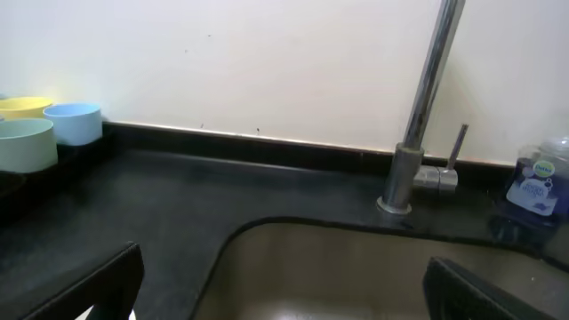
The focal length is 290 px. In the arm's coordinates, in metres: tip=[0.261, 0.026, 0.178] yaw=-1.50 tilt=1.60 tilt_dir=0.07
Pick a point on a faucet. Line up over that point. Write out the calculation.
Faucet: at (410, 174)
Going straight down, the gripper lands: below the image
Gap right in the image ~ 0.171 m
Gap up in the image ~ 0.276 m
Image right, in the arm's axes = (cos(yaw), sin(yaw)) = (cos(-1.50), sin(-1.50)) = (0.071, -0.997)
Image up, in the arm's axes = (-sin(yaw), cos(yaw)) = (0.997, 0.071)
Move = gap right * image right + gap up * image up = 0.171 * (0.071, -0.997) + 0.276 * (0.997, 0.071) = (0.287, -0.151) m
Goal = tip + move = (0.261, 0.026) + (0.287, -0.151) = (0.548, -0.125) m
Distance to move = sqrt(0.287**2 + (-0.151)**2) = 0.324 m
Lined up before the move (within 0.02 m)? 0.324 >= 0.02, so no
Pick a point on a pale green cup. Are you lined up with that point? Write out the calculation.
Pale green cup: at (28, 147)
Going straight down, the gripper lands: below the image
Gap right in the image ~ -0.323 m
Gap up in the image ~ 0.251 m
Image right, in the arm's axes = (cos(yaw), sin(yaw)) = (cos(-1.50), sin(-1.50)) = (0.071, -0.997)
Image up, in the arm's axes = (-sin(yaw), cos(yaw)) = (0.997, 0.071)
Move = gap right * image right + gap up * image up = -0.323 * (0.071, -0.997) + 0.251 * (0.997, 0.071) = (0.227, 0.340) m
Goal = tip + move = (0.261, 0.026) + (0.227, 0.340) = (0.488, 0.366) m
Distance to move = sqrt(0.227**2 + 0.340**2) = 0.409 m
Lined up (within 0.02 m)? 0.409 >= 0.02, so no
